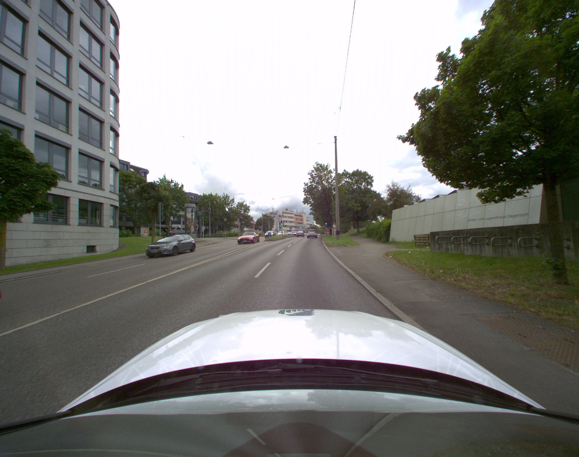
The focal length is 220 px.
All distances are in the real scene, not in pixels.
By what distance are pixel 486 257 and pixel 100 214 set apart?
28967 mm

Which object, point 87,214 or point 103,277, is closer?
point 103,277

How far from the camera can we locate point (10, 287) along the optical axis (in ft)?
13.4

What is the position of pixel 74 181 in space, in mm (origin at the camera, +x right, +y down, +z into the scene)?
(-16123, -3315, 15949)

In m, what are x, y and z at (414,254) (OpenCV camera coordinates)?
(5.44, 1.22, 9.75)

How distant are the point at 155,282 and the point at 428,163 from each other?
817 cm

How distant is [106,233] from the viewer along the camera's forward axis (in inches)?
730

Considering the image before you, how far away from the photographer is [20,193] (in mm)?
10073

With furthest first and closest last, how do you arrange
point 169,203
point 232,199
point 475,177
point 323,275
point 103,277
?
point 232,199 > point 169,203 > point 103,277 > point 323,275 > point 475,177

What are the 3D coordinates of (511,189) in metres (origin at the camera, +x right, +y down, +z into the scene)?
(6.30, -1.07, 6.26)

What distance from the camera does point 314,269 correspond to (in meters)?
8.07

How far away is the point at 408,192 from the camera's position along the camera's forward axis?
88.9 feet

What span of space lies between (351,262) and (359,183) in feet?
110

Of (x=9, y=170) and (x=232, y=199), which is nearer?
(x=9, y=170)

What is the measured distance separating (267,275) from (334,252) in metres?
7.43

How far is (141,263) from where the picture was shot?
11.3m

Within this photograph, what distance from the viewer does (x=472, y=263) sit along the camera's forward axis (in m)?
7.11

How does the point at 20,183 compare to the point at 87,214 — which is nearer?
the point at 20,183

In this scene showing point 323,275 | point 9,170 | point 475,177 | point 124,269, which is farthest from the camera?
point 9,170

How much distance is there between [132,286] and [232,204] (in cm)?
6968

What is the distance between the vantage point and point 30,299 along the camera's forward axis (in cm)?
440

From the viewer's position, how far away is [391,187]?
92.0 feet

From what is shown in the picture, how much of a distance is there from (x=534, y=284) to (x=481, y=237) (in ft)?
14.5
